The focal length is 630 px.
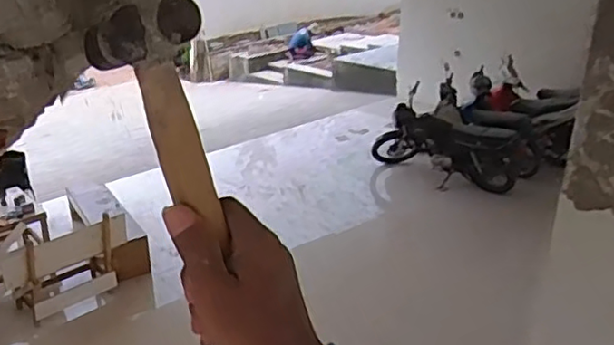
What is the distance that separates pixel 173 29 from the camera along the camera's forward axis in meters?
0.33

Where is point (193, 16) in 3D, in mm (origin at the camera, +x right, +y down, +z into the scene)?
(-64, -85, 343)

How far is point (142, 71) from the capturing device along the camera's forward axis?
1.201ft

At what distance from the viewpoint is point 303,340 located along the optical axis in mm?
371

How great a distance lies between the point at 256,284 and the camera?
360 mm

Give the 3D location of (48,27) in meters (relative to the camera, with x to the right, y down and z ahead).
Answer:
(-0.156, -0.088, 0.362)

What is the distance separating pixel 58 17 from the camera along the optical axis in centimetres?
35.9

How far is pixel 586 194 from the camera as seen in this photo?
1392 millimetres

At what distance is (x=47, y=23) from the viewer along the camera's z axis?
35.9 centimetres

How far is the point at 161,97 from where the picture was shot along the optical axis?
36.4cm

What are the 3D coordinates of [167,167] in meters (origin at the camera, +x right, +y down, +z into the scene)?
(-0.087, -0.003, 0.375)

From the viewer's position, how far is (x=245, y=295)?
1.176 feet

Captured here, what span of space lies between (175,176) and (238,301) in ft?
0.28
